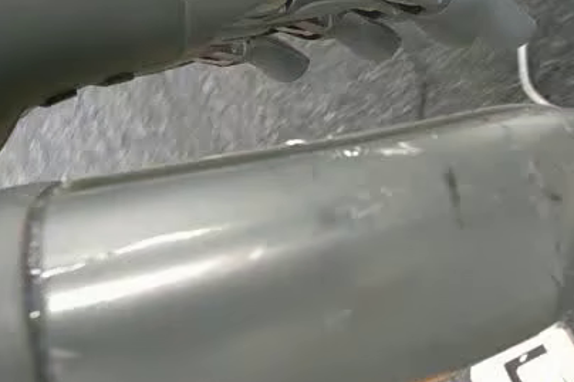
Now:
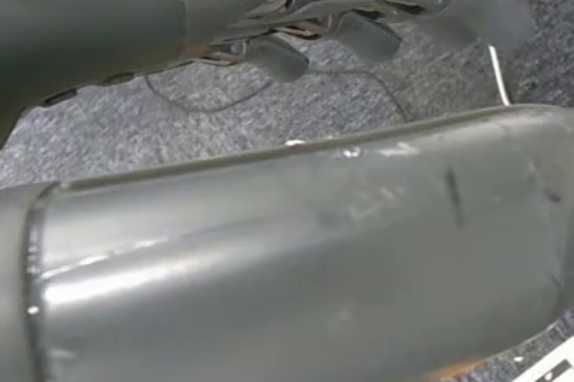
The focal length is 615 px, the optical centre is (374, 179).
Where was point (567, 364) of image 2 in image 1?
[543, 349]
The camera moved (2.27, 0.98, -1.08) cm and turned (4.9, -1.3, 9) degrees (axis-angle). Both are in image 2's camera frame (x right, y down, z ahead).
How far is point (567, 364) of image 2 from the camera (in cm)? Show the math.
Same point in image 1: (543, 349)
Lens distortion: small
Corrected for the turn = (543, 349) rotated by (-4.9, 1.3, -9) degrees = (592, 377)
Shift in x = 592 − 567 = 25 px
Pixels from centre = 592 − 374 = 218 px
Depth = (focal length × move right − pixels from centre × move ahead) / shift = (615 × 2.27 − 218 × (-1.08)) / 25 = (1396.05 − (-235.44)) / 25 = 1631.49 / 25 = 65.3 cm
